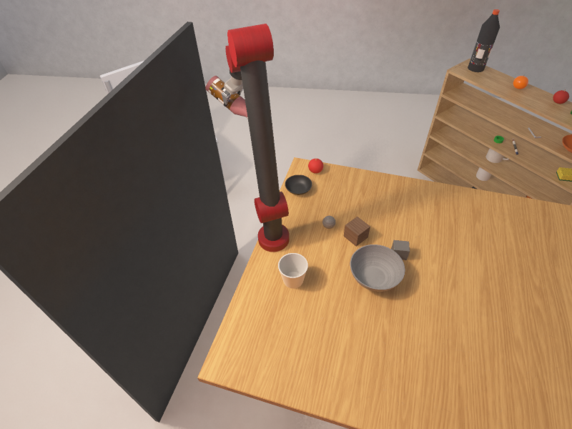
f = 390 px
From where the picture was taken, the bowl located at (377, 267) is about 1.25 metres away.
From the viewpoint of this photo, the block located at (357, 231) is 1.28 metres away.
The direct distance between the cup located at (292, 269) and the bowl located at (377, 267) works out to 0.27 metres.
